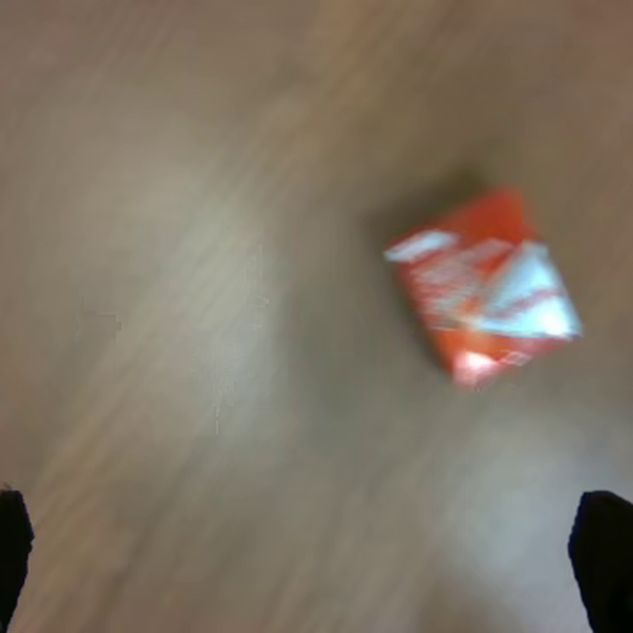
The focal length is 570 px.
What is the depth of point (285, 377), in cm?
32.9
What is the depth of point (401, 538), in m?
0.338
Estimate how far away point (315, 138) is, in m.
0.316
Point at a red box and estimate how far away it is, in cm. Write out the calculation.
Pixel: (470, 261)
Opposite edges: (447, 215), (523, 362)
Apparent span = √((523 - 447)² + (362 - 215)²) = 165 px
True span ≈ 8.6 cm
Distance from the camera = focal length × true span / apparent span = 570 × 8.6 / 165 = 29.7 cm
